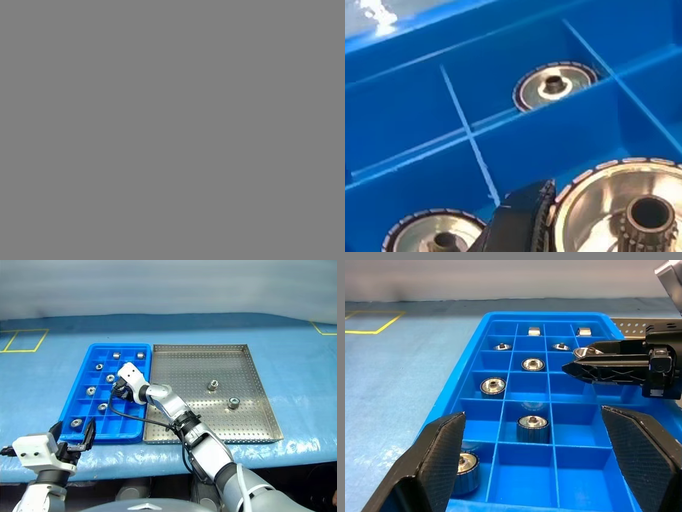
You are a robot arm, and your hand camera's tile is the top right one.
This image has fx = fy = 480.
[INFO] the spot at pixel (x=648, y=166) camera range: 9.0 centimeters
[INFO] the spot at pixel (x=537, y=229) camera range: 8.1 centimeters
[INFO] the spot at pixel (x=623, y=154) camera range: 18.8 centimeters
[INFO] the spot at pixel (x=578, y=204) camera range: 8.7 centimeters
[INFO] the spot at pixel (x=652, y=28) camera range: 21.8 centimeters
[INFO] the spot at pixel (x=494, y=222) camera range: 8.2 centimeters
